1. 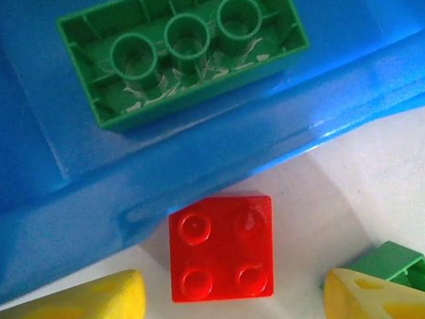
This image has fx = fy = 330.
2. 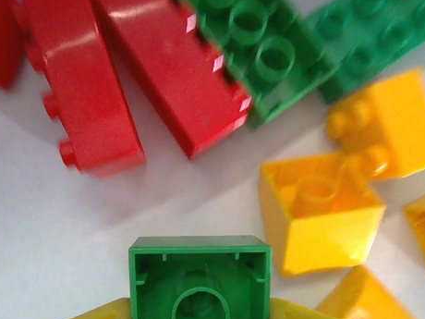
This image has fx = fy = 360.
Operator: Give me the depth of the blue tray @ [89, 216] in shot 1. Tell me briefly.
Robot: Somewhere near 6.1 centimeters.
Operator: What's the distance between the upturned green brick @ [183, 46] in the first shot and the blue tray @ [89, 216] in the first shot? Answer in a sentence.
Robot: My estimate is 6.3 centimeters.
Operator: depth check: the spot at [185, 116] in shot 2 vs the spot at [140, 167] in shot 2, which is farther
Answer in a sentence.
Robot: That's the spot at [140, 167] in shot 2.
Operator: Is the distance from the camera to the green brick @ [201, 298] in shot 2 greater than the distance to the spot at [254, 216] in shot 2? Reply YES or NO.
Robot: NO
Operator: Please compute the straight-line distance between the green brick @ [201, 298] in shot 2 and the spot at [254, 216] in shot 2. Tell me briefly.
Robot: Roughly 5.7 centimeters in a straight line.
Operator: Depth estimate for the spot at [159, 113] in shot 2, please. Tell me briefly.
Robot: 13.7 centimeters, roughly.
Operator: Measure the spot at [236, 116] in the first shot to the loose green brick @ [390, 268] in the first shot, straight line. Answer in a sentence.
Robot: My estimate is 8.0 centimeters.
